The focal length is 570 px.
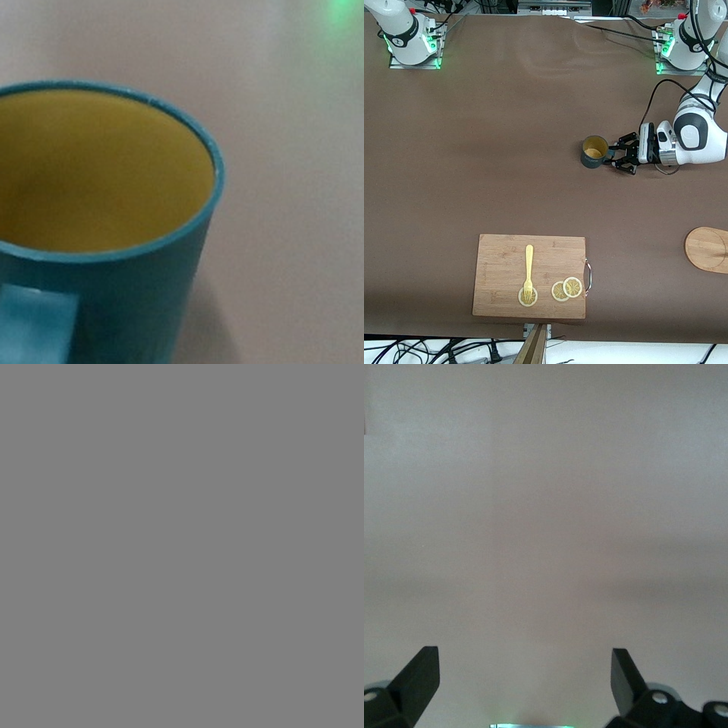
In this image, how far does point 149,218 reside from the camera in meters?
0.193

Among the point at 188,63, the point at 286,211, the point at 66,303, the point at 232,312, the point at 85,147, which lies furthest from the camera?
the point at 188,63

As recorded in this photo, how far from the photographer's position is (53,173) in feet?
0.628

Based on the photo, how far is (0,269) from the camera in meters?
0.119

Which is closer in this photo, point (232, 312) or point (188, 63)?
point (232, 312)

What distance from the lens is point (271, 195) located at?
31.4 cm

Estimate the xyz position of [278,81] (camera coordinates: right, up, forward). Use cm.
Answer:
(6.9, 7.4, 43.4)

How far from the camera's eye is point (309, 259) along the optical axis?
10.89 inches

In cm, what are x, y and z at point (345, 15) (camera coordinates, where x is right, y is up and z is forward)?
(15.5, 16.1, 58.3)

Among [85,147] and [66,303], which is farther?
[85,147]

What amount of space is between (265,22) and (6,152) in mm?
401

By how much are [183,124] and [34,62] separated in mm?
258

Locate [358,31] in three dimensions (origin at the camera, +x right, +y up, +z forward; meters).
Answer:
(0.159, 0.137, 0.552)

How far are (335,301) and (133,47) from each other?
0.864 ft

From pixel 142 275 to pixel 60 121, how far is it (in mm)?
75

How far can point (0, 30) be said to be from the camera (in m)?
0.433

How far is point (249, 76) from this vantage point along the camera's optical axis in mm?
431

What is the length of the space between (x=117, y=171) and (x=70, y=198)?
2.1 cm

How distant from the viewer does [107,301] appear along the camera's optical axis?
0.415 feet

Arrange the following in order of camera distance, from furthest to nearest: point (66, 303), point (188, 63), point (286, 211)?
point (188, 63) → point (286, 211) → point (66, 303)

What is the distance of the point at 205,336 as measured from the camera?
227 mm

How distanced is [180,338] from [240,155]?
0.474 ft

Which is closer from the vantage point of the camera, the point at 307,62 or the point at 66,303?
the point at 66,303
